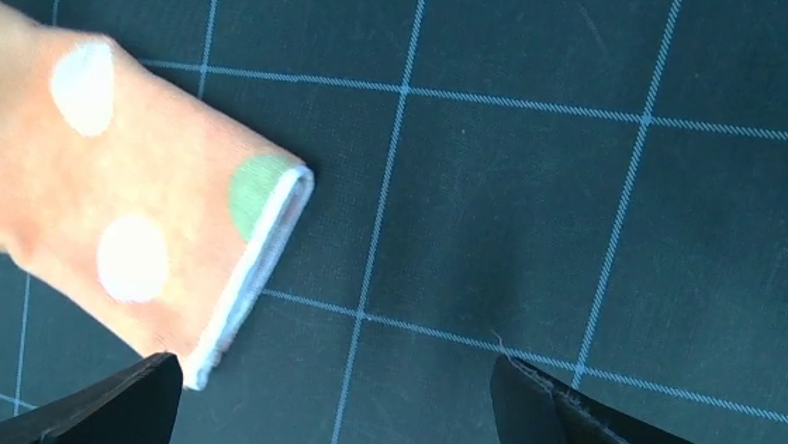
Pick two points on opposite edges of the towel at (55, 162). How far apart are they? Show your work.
Actual span ~ 13.1 cm
Edge pixels: (4, 252), (122, 49)
Span in the image = sqrt((122 - 4)**2 + (252 - 49)**2) = 235 px
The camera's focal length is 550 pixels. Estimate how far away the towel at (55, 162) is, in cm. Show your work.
Distance from the camera = focal length * actual span / span in the image = 550 * 13.1 / 235 = 30.7 cm
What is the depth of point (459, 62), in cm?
24.8
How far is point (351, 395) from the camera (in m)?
0.28
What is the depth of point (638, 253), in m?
0.23
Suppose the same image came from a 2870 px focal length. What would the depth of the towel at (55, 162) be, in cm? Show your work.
Distance from the camera = focal length * actual span / span in the image = 2870 * 13.1 / 235 = 160.0 cm
